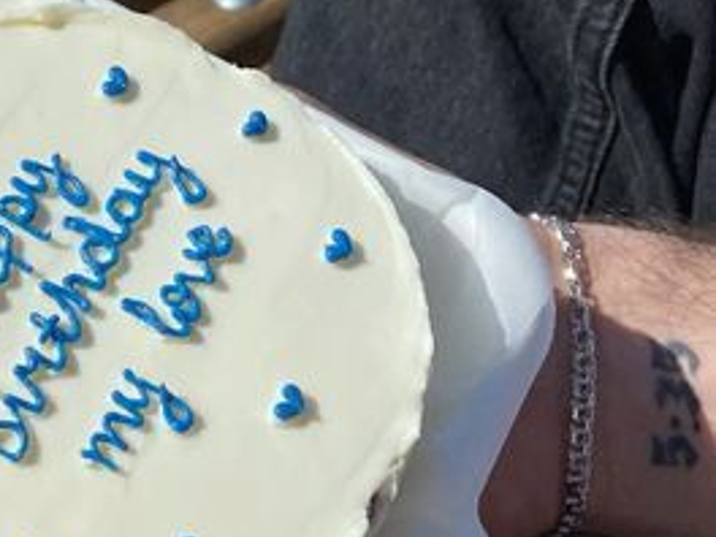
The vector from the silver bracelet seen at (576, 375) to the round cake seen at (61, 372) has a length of 12.7 cm.
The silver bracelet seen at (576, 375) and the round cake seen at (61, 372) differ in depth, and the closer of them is the round cake.
